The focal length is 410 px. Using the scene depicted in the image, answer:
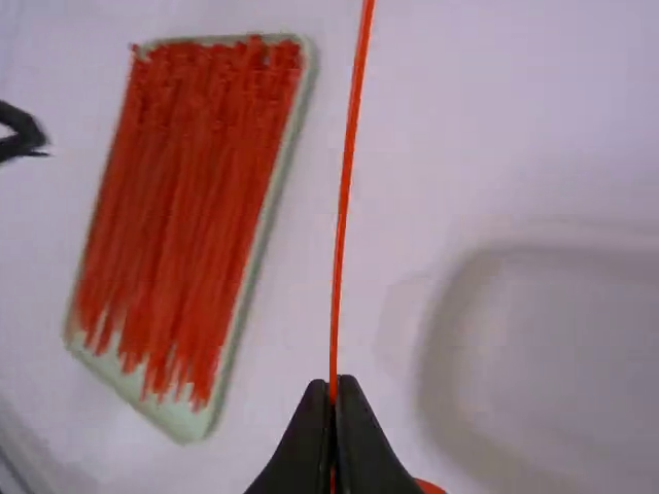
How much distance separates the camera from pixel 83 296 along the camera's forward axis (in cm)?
47.2

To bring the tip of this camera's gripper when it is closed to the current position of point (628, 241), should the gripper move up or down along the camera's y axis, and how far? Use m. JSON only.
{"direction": "up", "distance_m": 0.040}

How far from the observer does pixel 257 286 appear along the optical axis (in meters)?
0.34

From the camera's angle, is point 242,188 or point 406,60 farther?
point 242,188

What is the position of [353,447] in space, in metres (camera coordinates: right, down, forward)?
(0.004, 0.030, 0.062)

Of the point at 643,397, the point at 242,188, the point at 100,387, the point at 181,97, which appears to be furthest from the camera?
the point at 100,387

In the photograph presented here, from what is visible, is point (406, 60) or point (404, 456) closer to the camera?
point (404, 456)

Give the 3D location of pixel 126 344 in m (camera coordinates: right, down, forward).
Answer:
(-0.217, 0.098, 0.425)

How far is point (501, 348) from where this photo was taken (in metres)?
0.24

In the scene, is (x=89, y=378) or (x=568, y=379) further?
(x=89, y=378)

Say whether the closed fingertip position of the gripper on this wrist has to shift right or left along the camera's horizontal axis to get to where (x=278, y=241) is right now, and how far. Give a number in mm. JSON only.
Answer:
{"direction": "left", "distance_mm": 44}

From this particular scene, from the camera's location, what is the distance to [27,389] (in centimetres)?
52.9

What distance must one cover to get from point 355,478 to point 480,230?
226 mm

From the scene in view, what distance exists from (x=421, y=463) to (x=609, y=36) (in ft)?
0.93

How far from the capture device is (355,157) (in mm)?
311

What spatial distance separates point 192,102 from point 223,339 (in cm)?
23.6

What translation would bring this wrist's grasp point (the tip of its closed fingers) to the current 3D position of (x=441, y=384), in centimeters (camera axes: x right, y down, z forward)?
(6.5, 4.4, 14.5)

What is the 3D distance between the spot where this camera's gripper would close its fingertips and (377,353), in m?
0.19

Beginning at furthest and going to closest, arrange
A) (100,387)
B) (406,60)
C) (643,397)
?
(100,387) > (406,60) > (643,397)

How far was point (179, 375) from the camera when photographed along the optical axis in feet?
1.23

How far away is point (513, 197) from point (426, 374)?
12.0 centimetres

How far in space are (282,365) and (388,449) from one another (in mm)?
273

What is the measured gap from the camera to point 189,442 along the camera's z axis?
355mm

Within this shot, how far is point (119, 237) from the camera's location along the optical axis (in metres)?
0.45

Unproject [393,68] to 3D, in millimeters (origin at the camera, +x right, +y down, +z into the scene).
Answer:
(47, -138, 303)

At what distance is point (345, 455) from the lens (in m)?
0.06

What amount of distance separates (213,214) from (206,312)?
0.09m
